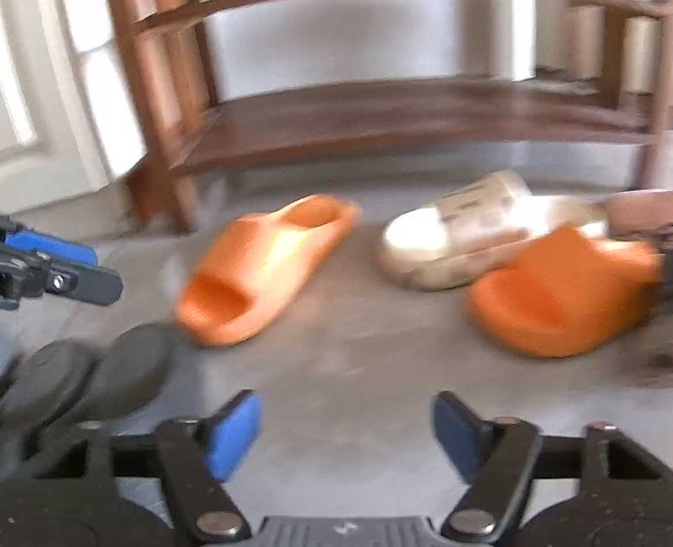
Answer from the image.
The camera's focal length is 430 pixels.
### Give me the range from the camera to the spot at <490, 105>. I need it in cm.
54 cm.

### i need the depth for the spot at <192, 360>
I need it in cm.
36 cm.

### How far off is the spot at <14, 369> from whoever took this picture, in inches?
14 in.

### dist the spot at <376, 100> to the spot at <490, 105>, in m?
0.16 m.

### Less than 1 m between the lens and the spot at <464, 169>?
Yes.

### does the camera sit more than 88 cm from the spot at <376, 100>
No.

